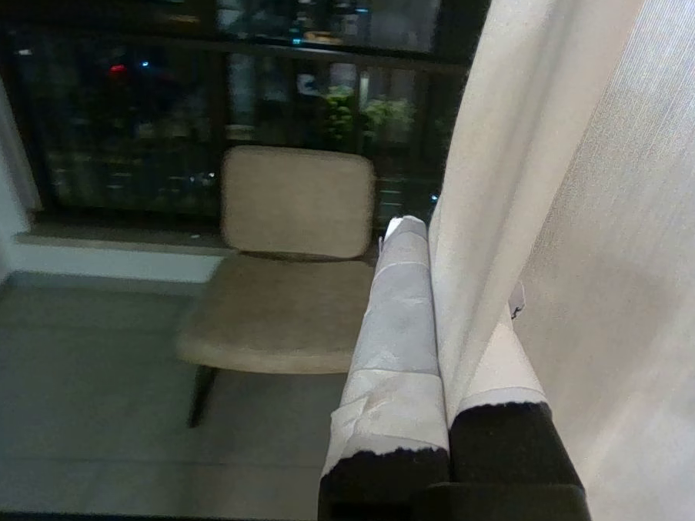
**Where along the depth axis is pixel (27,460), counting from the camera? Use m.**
~1.5 m.

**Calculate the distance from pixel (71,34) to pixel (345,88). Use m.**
~0.9 m.

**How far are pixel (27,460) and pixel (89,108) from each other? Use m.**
~1.2 m.

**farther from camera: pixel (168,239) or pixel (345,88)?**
Pixel (168,239).

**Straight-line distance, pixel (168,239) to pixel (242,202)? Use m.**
~0.5 m.

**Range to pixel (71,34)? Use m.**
~1.7 m.

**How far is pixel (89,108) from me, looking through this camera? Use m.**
~1.9 m.

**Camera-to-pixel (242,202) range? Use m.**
~1.7 m.

